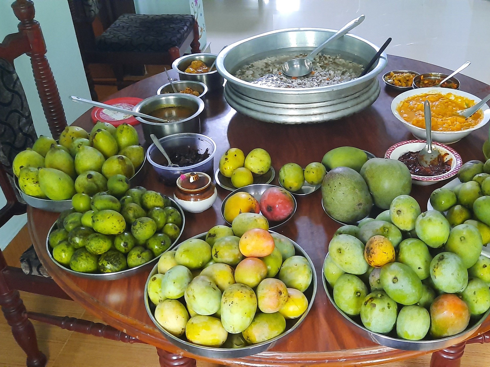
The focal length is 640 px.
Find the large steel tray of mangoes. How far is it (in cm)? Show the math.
Position in the image: (243, 349)
Endpoints: (162, 334), (313, 301)
Size in pixels = sqrt((313 - 162)^2 + (334 - 301)^2) = 155 px
Actual size ≈ 29.4 cm
Depth = focal length * actual size / size in pixels = 640 * 29.4 / 155 = 121.4 cm
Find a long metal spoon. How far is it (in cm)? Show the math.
Position in the image: (117, 109)
Endpoints: (71, 98), (170, 122)
Size in pixels = sqrt((170 - 71)^2 + (122 - 98)^2) = 102 px
Actual size ≈ 29.6 cm
Depth = focal length * actual size / size in pixels = 640 * 29.6 / 102 = 185.7 cm
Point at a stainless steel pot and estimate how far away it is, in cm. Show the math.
Position in the image: (291, 47)
Endpoints: (215, 64), (385, 62)
Size in pixels = sqrt((385 - 215)^2 + (64 - 62)^2) = 170 px
Actual size ≈ 59.8 cm
Depth = focal length * actual size / size in pixels = 640 * 59.8 / 170 = 225.1 cm
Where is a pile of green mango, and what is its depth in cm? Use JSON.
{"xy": [409, 273], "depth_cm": 122.0}
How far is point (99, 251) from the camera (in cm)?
138.2
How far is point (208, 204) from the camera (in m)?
1.608
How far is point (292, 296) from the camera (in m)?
1.265
